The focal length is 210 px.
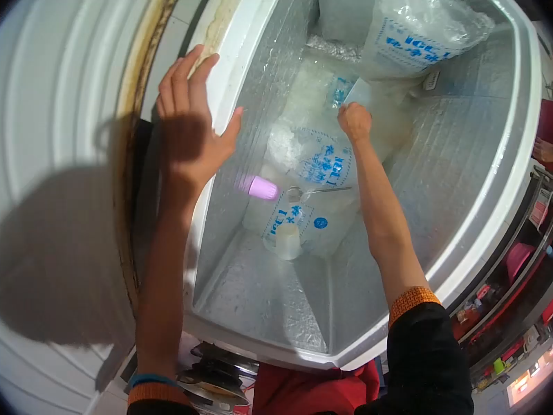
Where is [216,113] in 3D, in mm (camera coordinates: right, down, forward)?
(-81, -127, 259)

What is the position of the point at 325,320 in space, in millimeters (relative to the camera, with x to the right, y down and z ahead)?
(156, 356, 594)

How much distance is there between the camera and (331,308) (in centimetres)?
62.8

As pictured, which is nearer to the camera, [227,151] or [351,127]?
[227,151]

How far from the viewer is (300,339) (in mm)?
510

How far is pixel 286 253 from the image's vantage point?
2.593ft

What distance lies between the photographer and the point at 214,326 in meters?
0.467

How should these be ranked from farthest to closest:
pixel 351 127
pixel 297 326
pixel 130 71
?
pixel 297 326 > pixel 351 127 > pixel 130 71

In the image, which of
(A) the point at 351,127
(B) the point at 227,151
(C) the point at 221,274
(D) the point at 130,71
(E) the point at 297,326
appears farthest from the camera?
(C) the point at 221,274

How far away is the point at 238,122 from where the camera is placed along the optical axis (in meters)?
0.275

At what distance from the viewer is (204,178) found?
0.251 m

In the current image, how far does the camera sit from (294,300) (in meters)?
0.634

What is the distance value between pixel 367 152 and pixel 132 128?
0.426 metres

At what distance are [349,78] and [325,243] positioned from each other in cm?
62.1

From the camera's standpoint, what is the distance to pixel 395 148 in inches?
24.26

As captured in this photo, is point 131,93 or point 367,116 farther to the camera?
point 367,116

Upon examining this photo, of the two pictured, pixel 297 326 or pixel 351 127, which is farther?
pixel 297 326

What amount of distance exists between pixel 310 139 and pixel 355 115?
0.645ft

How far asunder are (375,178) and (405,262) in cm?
17.7

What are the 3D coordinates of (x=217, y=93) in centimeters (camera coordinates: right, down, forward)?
(-7.7, -15.2, 24.7)

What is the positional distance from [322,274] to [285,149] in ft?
1.608

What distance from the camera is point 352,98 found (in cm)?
52.5

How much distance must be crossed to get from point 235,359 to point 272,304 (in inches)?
26.69
